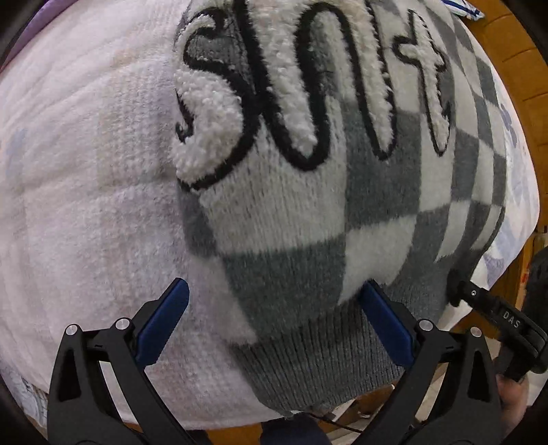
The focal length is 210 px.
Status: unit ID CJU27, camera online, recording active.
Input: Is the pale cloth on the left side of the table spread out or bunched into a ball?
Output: The pale cloth is spread out over the table.
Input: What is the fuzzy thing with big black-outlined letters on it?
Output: a knit sweater
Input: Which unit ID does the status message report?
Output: The unit ID reported is CJU27.
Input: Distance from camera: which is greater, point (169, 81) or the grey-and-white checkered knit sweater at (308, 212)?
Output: point (169, 81)
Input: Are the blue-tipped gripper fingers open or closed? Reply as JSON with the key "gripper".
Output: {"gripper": "open"}
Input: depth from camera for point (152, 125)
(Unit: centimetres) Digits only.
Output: 13.2
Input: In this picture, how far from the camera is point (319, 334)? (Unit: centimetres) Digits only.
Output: 11.4
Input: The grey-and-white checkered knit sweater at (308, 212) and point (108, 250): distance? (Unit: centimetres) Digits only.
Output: 15.1
